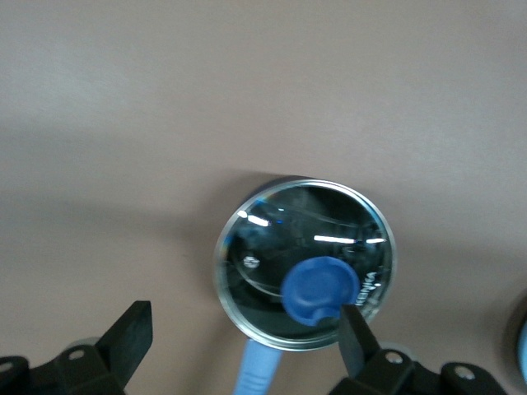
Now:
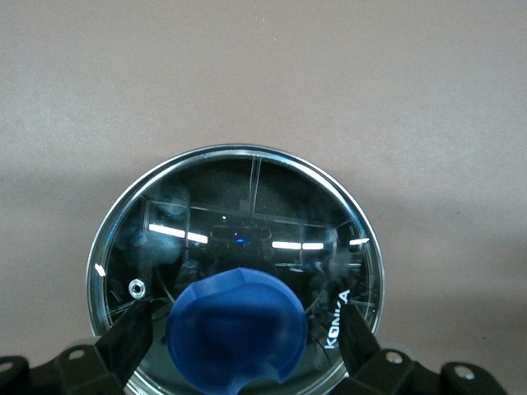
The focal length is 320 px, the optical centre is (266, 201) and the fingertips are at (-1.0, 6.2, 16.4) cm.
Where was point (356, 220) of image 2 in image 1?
[377, 223]
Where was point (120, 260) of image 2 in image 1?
[240, 244]
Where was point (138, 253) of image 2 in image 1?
[252, 241]
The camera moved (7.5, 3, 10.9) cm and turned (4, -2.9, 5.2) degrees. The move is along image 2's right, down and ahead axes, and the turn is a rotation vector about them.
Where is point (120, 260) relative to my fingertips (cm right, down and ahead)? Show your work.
Match in image 1: (240, 244)
Lens distortion: small
Corrected for the turn = (240, 244) rotated by (-4, 2.9, -5.2) degrees = (261, 268)
Disparity in x = 261 - 120 = 141 px
Pixels from centre = 261 - 266 = -5 px
Depth = (focal length * move right - pixels from centre * move ahead) / disparity = (320 * 7.5 - (-5) * 10.9) / 141 = (2400 - (-54.5)) / 141 = 2454.5 / 141 = 17.4 cm
Right of the camera = (x - centre x) * depth / focal length = (120 - 266) * 17.4 / 320 = -7.9 cm
Down from the camera = (y - centre y) * depth / focal length = (260 - 201) * 17.4 / 320 = 3.2 cm
Offset = (right, down, depth) - fingertips = (-7.9, 3.2, 17.4) - (-1.0, 6.2, 16.4) = (-6.9, -3.0, 1.0) cm
Between the fingers? no
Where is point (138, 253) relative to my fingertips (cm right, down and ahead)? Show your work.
Match in image 1: (252, 241)
Lens distortion: small
Corrected for the turn = (252, 241) rotated by (-4, 2.9, -5.2) degrees = (273, 264)
Disparity in x = 273 - 138 = 135 px
Pixels from centre = 273 - 266 = 7 px
Depth = (focal length * move right - pixels from centre * move ahead) / disparity = (320 * 7.5 - 7 * 10.9) / 135 = (2400 - 76.3) / 135 = 2323.7 / 135 = 17.2 cm
Right of the camera = (x - centre x) * depth / focal length = (138 - 266) * 17.2 / 320 = -6.9 cm
Down from the camera = (y - centre y) * depth / focal length = (253 - 201) * 17.2 / 320 = 2.8 cm
Offset = (right, down, depth) - fingertips = (-6.9, 2.8, 17.2) - (-1.0, 6.2, 16.4) = (-5.9, -3.4, 0.8) cm
Between the fingers? no
